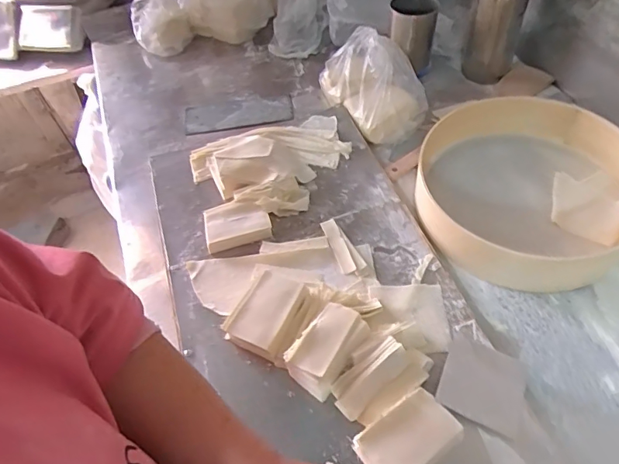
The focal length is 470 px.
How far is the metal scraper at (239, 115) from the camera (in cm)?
86.4
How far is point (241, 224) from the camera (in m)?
0.666
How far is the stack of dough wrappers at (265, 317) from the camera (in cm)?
56.3
